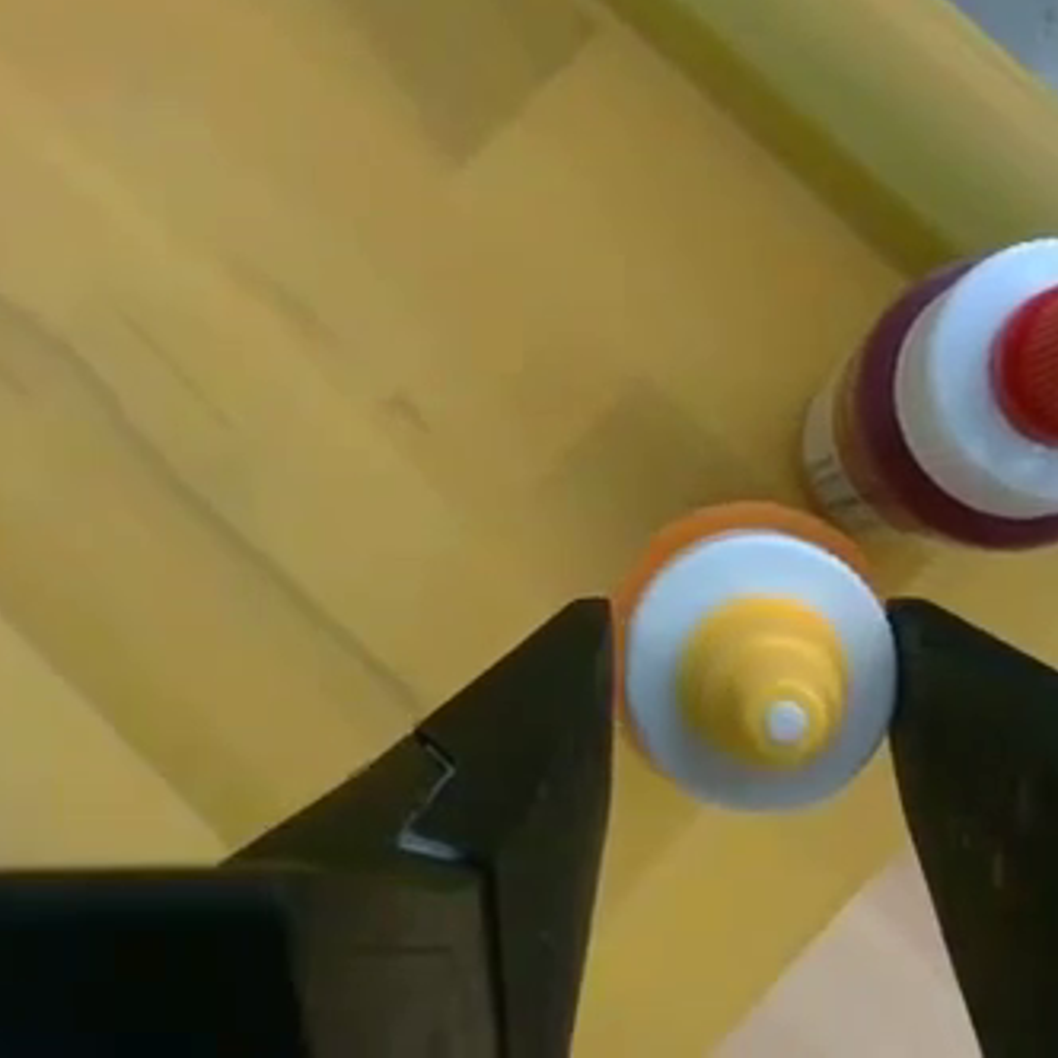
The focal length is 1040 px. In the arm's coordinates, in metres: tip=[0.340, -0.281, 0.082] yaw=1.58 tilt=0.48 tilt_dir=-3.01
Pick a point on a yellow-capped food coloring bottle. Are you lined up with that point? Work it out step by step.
Yellow-capped food coloring bottle: at (753, 661)
Spot straight below the gripper: (767, 653)
Gap right in the picture ≈ -0.002 m
Gap up in the picture ≈ 0.000 m
Picture right, in the arm's axes = (cos(yaw), sin(yaw)) = (cos(1.58), sin(1.58)) = (-0.009, 1.000)
Picture up, in the arm's axes = (-sin(yaw), cos(yaw)) = (-1.000, -0.009)
Move = gap right · picture right + gap up · picture up = -0.002 · (-0.009, 1.000) + 0.000 · (-1.000, -0.009) = (0.000, -0.002) m
Target = tip + move = (0.340, -0.281) + (0.000, -0.002) = (0.340, -0.283) m
Distance to move = √(0.000² + (-0.002)²) = 0.002 m
Lined up (within 0.02 m)? 0.002 < 0.02, so yes
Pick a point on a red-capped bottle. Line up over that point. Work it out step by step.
Red-capped bottle: at (1027, 406)
Spot straight below the gripper: (767, 653)
Gap right in the picture ≈ 0.025 m
Gap up in the picture ≈ 0.025 m
Picture right, in the arm's axes = (cos(yaw), sin(yaw)) = (cos(1.58), sin(1.58)) = (-0.009, 1.000)
Picture up, in the arm's axes = (-sin(yaw), cos(yaw)) = (-1.000, -0.009)
Move = gap right · picture right + gap up · picture up = 0.025 · (-0.009, 1.000) + 0.025 · (-1.000, -0.009) = (-0.025, 0.025) m
Target = tip + move = (0.340, -0.281) + (-0.025, 0.025) = (0.315, -0.256) m
Distance to move = √((-0.025)² + 0.025²) = 0.035 m
Lined up to begin with (within 0.02 m)? 0.035 ≥ 0.02, so no
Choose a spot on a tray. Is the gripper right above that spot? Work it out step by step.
Tray: at (135, 390)
Spot straight below the gripper: (767, 653)
Gap right in the picture ≈ -0.122 m
Gap up in the picture ≈ 0.046 m
Picture right, in the arm's axes = (cos(yaw), sin(yaw)) = (cos(1.58), sin(1.58)) = (-0.009, 1.000)
Picture up, in the arm's axes = (-sin(yaw), cos(yaw)) = (-1.000, -0.009)
Move = gap right · picture right + gap up · picture up = -0.122 · (-0.009, 1.000) + 0.046 · (-1.000, -0.009) = (-0.045, -0.122) m
Target = tip + move = (0.340, -0.281) + (-0.045, -0.122) = (0.295, -0.403) m
Distance to move = √((-0.045)² + (-0.122)²) = 0.130 m
Lined up (within 0.02 m)? 0.130 ≥ 0.02, so no
